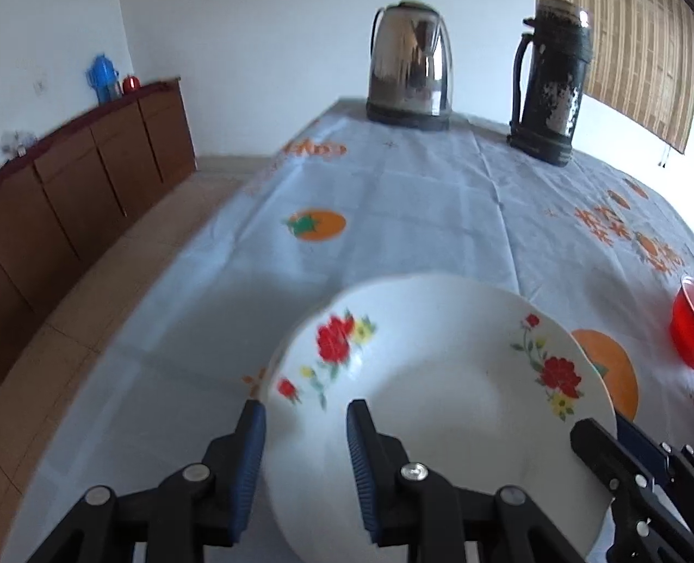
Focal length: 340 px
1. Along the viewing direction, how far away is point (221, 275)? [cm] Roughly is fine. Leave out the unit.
25
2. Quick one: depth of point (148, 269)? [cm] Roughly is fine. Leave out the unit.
149
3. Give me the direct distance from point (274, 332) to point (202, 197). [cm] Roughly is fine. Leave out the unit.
208
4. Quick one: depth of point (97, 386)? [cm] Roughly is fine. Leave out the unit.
17
